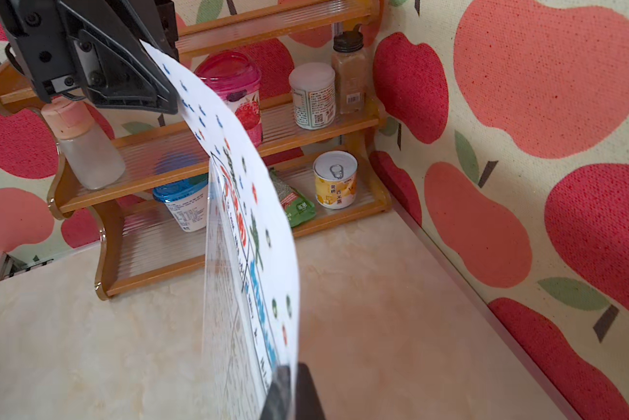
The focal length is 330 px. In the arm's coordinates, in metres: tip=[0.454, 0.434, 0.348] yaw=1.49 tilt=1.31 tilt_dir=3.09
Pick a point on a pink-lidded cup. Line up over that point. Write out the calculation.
Pink-lidded cup: at (228, 72)
Spot straight below the gripper: (289, 384)
Gap right in the picture ~ -0.088 m
Gap up in the picture ~ 0.384 m
Picture right, in the arm's axes = (cos(yaw), sin(yaw)) = (cos(1.49), sin(1.49)) = (0.081, 0.997)
Picture up, in the arm's axes = (-sin(yaw), cos(yaw)) = (-0.997, 0.081)
Move = gap right * picture right + gap up * picture up = -0.088 * (0.081, 0.997) + 0.384 * (-0.997, 0.081) = (-0.390, -0.057) m
New position = tip + move = (0.454, 0.434) + (-0.390, -0.057) = (0.064, 0.377) m
Distance to move = sqrt((-0.390)**2 + (-0.057)**2) = 0.394 m
Lined up already (within 0.02 m)? 0.394 >= 0.02, so no
